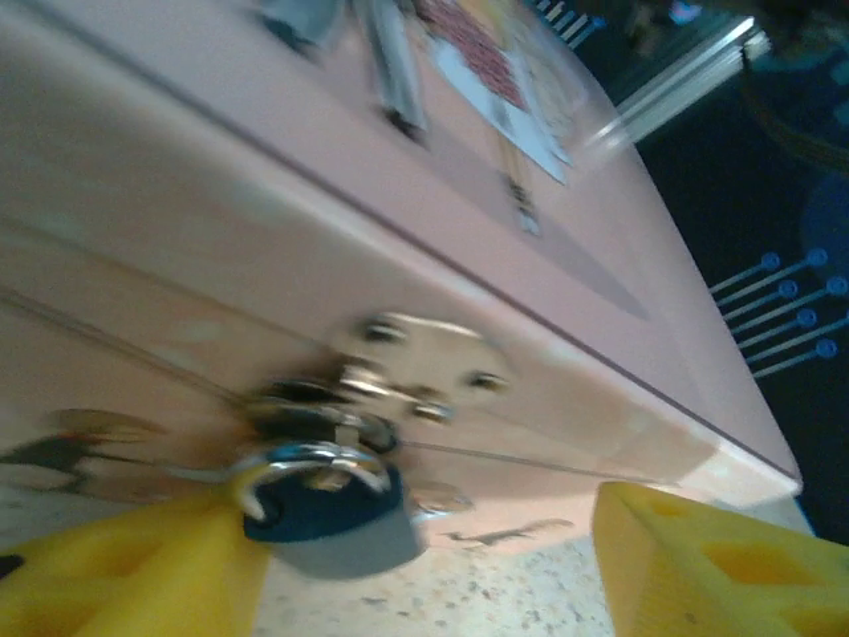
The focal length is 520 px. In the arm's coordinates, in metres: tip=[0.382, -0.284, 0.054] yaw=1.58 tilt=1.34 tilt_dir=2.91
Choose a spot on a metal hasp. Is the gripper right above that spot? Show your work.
Metal hasp: pixel (425, 372)
Spot straight below the gripper: (431, 507)
Error right in the picture ≈ -0.029 m
Error up in the picture ≈ -0.002 m
Picture right, in the arm's axes = (cos(yaw), sin(yaw)) = (cos(1.58), sin(1.58)) = (-0.009, 1.000)
Picture up, in the arm's axes = (-sin(yaw), cos(yaw)) = (-1.000, -0.009)
Move = error right * picture right + error up * picture up = -0.029 * (-0.009, 1.000) + (-0.002) * (-1.000, -0.009) = (0.002, -0.029) m
New position = tip + move = (0.382, -0.284) + (0.002, -0.029) = (0.384, -0.313) m
Length of the move = sqrt(0.002^2 + (-0.029)^2) = 0.029 m
Lined up (within 0.02 m)? 0.029 >= 0.02, so no
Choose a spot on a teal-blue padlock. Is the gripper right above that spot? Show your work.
Teal-blue padlock: pixel (325, 516)
Spot straight below the gripper: (431, 507)
Error right in the picture ≈ -0.022 m
Error up in the picture ≈ -0.009 m
Picture right, in the arm's axes = (cos(yaw), sin(yaw)) = (cos(1.58), sin(1.58)) = (-0.009, 1.000)
Picture up, in the arm's axes = (-sin(yaw), cos(yaw)) = (-1.000, -0.009)
Move = error right * picture right + error up * picture up = -0.022 * (-0.009, 1.000) + (-0.009) * (-1.000, -0.009) = (0.009, -0.022) m
New position = tip + move = (0.382, -0.284) + (0.009, -0.022) = (0.391, -0.306) m
Length of the move = sqrt(0.009^2 + (-0.022)^2) = 0.024 m
Lined up (within 0.02 m)? 0.024 >= 0.02, so no
